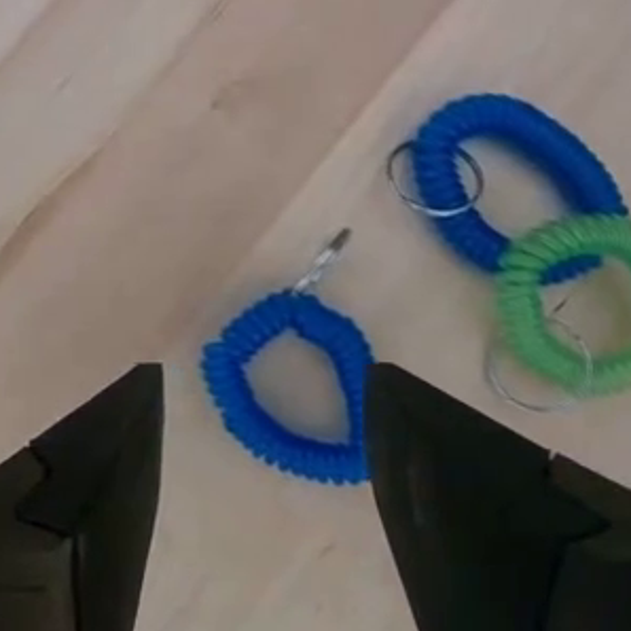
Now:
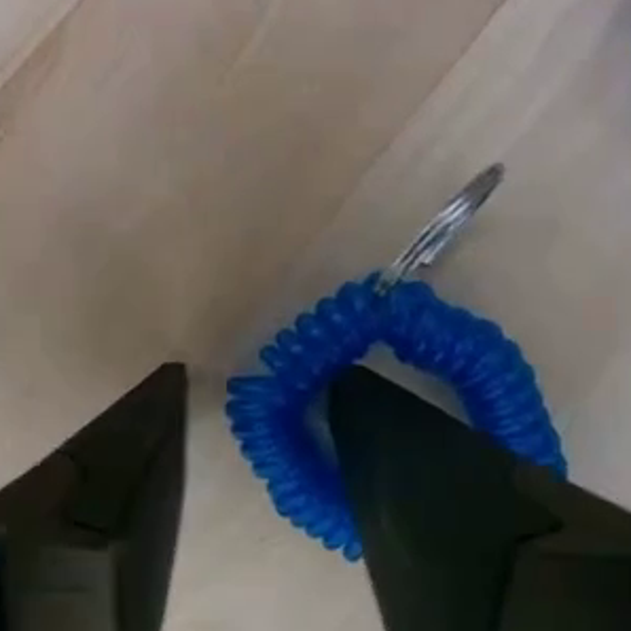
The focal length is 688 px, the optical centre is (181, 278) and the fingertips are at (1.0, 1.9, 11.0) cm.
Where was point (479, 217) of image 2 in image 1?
[340, 256]
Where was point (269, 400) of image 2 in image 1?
[219, 355]
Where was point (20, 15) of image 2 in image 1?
[71, 151]
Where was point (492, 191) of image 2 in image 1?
[343, 243]
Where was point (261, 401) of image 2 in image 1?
[221, 356]
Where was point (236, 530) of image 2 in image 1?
[201, 440]
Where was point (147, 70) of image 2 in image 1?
[140, 180]
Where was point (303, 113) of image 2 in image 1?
[227, 205]
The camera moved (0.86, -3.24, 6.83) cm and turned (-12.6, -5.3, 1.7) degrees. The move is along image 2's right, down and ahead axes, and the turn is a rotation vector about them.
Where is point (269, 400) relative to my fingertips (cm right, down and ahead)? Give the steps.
Match in image 1: (219, 355)
Lens distortion: small
Corrected for the turn = (219, 355) rotated by (12.6, 5.3, -1.7) degrees = (284, 201)
Disparity in y = 201 - 400 = -199 px
Pixels from centre = 201 - 278 = -77 px
Depth = (focal length * move down - pixels from centre * move ahead) / disparity = (688 * (-3.24) - (-77) * 6.83) / (-199) = (-2229.12 - (-525.91)) / (-199) = -1703.21 / (-199) = 8.6 cm
Right of the camera = (x - centre x) * depth / focal length = (269 - 181) * 8.6 / 688 = 1.1 cm
Down from the camera = (y - centre y) * depth / focal length = (400 - 278) * 8.6 / 688 = 1.5 cm
From the fingertips = (right, down, depth) - fingertips = (1.1, 1.5, 8.6) - (1.0, 1.9, 11.0) = (0.1, -0.4, -2.4) cm
If I closed now, would that point be between the fingertips? maybe
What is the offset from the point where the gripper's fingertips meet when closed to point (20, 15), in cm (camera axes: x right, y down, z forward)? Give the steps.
Match in image 1: (71, 151)
Lens distortion: small
Corrected for the turn = (71, 151) rotated by (12.6, 5.3, -1.7) degrees = (124, -10)
Disparity in x = 124 - 20 = 104 px
Pixels from centre = 124 - 181 = -57 px
Depth = (focal length * move right - pixels from centre * move ahead) / disparity = (688 * 0.86 - (-57) * 6.83) / 104 = (591.68 - (-389.31)) / 104 = 980.99 / 104 = 9.4 cm
Right of the camera = (x - centre x) * depth / focal length = (20 - 181) * 9.4 / 688 = -2.2 cm
Down from the camera = (y - centre y) * depth / focal length = (15 - 278) * 9.4 / 688 = -3.6 cm
From the fingertips = (right, down, depth) - fingertips = (-2.2, -3.6, 9.4) - (1.0, 1.9, 11.0) = (-3.2, -5.5, -1.6) cm
If I closed now, would that point be between the fingertips? no
